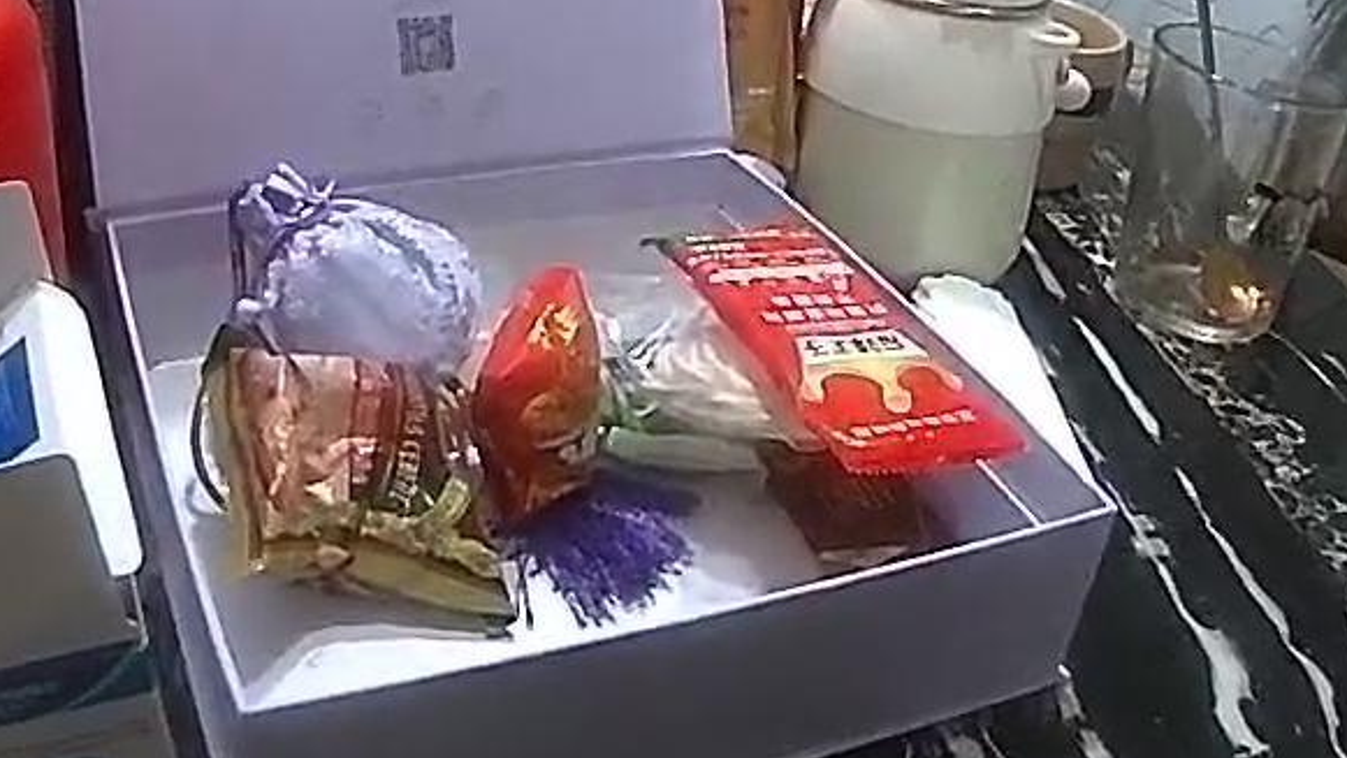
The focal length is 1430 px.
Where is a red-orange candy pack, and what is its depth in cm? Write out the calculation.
Position in the image: (548, 372)
Opposite edges: (539, 272), (539, 515)
Span in the image = 515 − 272 = 243 px
Actual span ≈ 6.8 cm
Depth = focal length × actual span ÷ span in the image = 1430 × 6.8 ÷ 243 = 40.0 cm
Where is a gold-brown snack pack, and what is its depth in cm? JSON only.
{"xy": [369, 476], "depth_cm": 36.5}
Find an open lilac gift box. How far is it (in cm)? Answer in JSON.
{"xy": [659, 684], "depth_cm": 30.4}
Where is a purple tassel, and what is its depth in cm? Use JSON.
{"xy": [617, 557], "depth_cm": 38.9}
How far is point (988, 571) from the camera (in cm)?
32.3
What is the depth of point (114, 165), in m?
0.437
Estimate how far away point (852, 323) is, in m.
0.396
